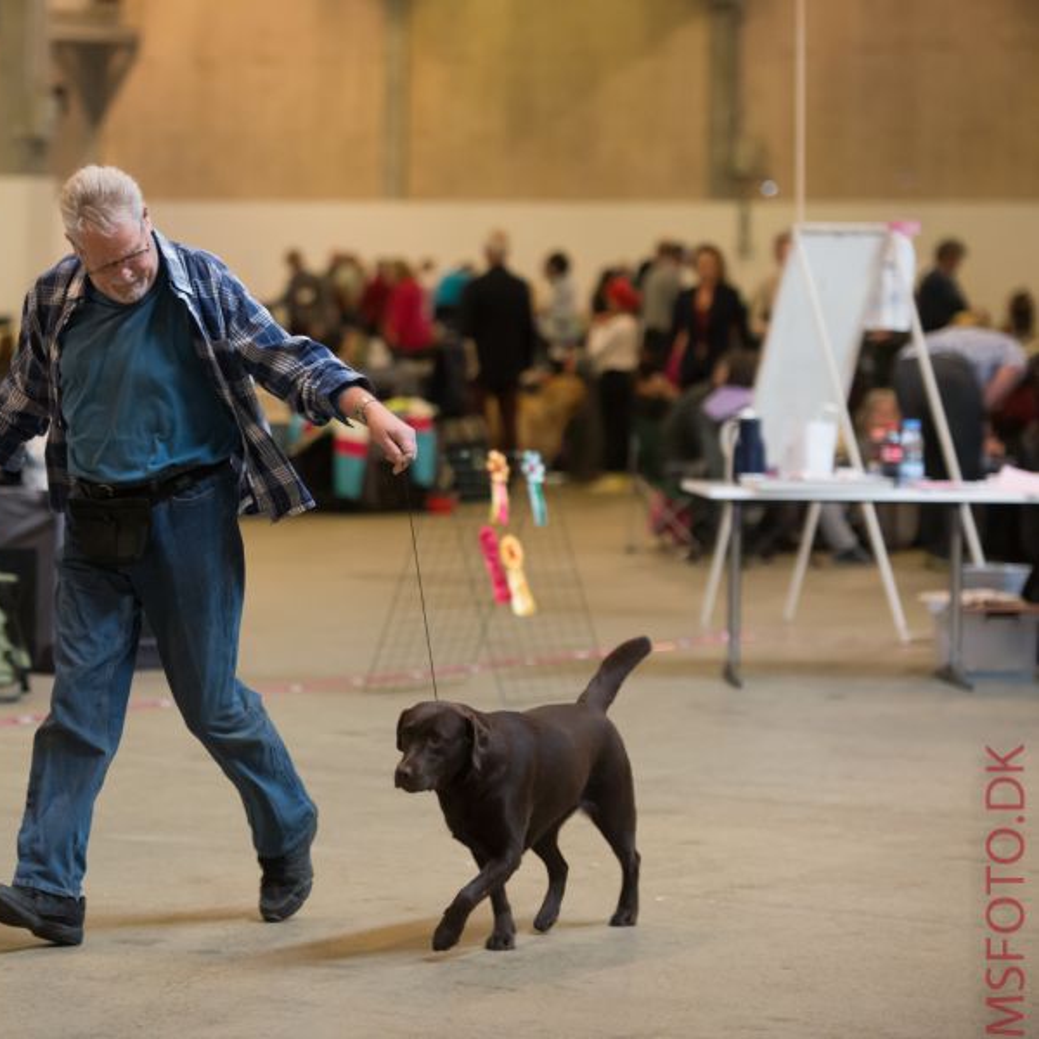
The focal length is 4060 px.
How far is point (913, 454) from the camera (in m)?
13.91
